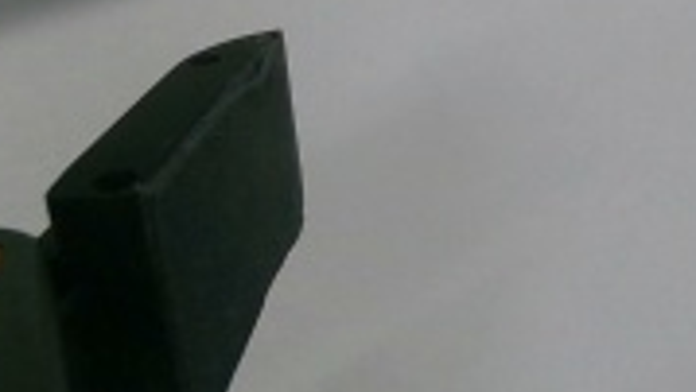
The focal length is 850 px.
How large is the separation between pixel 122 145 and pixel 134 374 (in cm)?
2.1

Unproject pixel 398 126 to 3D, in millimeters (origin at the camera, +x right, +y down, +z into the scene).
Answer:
(13, -17, 205)

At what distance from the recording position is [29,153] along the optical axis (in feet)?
0.63

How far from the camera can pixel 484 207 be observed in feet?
0.65

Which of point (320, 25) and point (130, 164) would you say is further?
point (320, 25)

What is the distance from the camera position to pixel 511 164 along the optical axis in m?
0.20

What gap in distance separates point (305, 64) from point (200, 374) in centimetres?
13.2

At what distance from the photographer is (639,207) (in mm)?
205

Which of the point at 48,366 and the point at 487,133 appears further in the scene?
the point at 487,133

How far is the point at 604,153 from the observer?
0.21 metres

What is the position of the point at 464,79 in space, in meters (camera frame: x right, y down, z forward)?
(0.030, -0.030, 0.213)

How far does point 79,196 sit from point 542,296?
13.4cm

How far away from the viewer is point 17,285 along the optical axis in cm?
7.6

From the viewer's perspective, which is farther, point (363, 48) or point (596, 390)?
point (363, 48)

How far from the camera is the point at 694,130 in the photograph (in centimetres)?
21.7

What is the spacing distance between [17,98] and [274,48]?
4.27 inches

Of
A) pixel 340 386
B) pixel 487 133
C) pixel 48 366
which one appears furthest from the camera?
pixel 487 133

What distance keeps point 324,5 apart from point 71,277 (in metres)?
0.15

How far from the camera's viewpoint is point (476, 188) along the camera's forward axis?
201 millimetres

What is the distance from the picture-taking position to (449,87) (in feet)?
0.69

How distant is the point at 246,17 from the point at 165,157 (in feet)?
0.45

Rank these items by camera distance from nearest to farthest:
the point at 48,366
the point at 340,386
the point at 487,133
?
the point at 48,366, the point at 340,386, the point at 487,133

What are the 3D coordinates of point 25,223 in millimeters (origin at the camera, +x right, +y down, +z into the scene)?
(-62, 5, 185)
